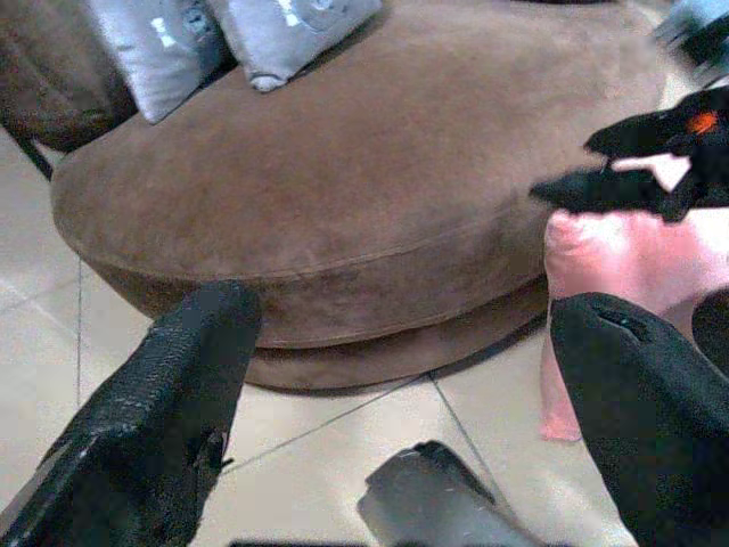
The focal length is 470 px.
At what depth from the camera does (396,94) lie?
483mm

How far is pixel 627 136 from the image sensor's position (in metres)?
0.33

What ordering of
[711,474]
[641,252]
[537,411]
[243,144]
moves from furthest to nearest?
[537,411]
[243,144]
[641,252]
[711,474]

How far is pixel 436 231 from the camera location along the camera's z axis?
1.399ft

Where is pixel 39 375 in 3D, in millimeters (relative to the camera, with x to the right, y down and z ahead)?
(-606, 191, 861)

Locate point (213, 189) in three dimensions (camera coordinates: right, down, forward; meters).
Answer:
(-0.151, -0.082, 0.461)

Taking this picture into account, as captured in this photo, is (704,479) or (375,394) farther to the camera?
(375,394)

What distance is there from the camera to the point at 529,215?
438mm

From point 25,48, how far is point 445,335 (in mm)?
594

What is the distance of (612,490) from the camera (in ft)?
0.26

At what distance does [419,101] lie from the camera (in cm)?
47.2

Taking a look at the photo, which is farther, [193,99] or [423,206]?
[193,99]

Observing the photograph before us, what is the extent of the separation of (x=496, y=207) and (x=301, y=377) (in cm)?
37.7

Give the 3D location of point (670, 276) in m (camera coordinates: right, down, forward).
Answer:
(0.260, 0.004, 0.396)

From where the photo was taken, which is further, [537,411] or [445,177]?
[537,411]

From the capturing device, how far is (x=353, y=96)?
49.1cm

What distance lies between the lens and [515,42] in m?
0.52

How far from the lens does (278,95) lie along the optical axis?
515mm

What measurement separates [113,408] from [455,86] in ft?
1.59

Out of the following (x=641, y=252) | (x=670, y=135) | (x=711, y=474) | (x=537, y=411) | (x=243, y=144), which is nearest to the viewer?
(x=711, y=474)

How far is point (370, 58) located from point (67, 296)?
83.7 cm

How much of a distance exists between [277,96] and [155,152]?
5.89 inches

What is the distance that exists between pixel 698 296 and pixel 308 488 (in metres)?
0.52
